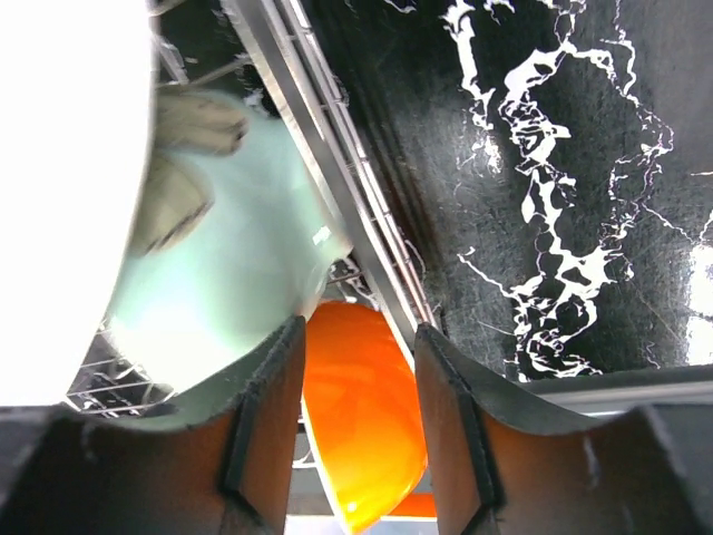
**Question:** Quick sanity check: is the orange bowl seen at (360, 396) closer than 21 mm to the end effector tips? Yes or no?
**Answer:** no

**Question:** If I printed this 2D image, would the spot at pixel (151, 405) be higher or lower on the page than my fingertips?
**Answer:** lower

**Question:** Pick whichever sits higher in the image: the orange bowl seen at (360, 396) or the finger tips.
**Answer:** the finger tips

